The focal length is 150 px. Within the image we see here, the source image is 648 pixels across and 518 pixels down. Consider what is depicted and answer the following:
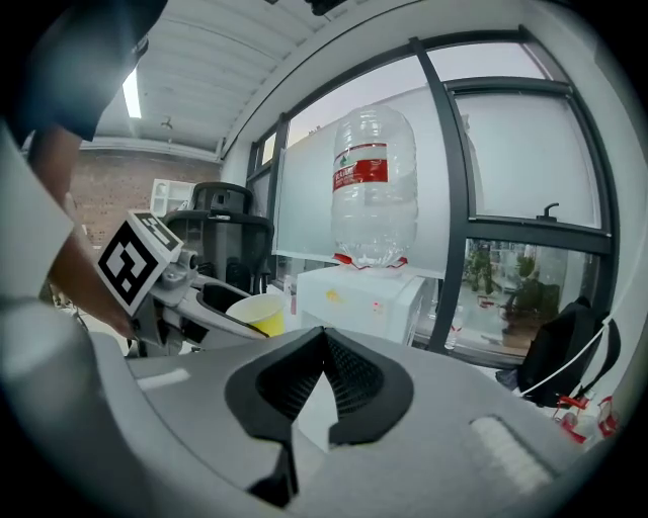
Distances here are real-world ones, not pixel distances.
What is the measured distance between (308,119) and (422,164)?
139.8 centimetres

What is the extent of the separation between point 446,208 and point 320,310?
2.504 feet

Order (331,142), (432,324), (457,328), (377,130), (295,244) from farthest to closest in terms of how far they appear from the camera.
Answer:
(295,244) > (331,142) > (432,324) > (457,328) > (377,130)

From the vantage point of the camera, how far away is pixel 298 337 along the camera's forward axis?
90 mm

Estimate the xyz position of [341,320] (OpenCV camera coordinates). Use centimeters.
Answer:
(3.9, 13.7, 31.5)

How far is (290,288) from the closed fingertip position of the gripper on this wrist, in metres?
1.265

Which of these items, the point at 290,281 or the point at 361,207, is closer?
the point at 361,207

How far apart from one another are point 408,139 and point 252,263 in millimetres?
808

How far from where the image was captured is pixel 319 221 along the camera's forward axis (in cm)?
124.2

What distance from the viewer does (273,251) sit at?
5.753ft

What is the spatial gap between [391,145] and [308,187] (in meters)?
1.139

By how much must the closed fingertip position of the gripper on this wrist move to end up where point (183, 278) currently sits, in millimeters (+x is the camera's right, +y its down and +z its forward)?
(-137, -30, 18)

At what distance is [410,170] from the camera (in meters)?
0.309

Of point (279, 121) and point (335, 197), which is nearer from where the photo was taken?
point (335, 197)

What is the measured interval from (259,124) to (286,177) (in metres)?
1.229

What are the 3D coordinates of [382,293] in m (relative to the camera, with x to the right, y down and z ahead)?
(0.106, 0.068, 0.265)

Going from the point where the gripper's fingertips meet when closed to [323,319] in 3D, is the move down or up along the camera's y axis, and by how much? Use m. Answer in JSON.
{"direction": "down", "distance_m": 0.097}

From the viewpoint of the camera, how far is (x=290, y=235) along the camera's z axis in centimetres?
154.1

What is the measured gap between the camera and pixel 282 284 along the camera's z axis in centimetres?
165.2

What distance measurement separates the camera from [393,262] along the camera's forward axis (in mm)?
376

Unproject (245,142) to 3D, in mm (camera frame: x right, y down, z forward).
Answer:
(-1349, -1986, 2115)

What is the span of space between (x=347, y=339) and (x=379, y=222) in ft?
0.928

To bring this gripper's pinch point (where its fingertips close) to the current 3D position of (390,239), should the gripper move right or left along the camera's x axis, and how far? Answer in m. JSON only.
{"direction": "right", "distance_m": 0.156}

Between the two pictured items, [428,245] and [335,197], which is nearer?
[335,197]

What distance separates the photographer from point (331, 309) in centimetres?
33.4

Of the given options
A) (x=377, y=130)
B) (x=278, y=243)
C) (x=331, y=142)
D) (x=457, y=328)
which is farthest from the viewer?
(x=278, y=243)

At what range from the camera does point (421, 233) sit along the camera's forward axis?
2.368 ft
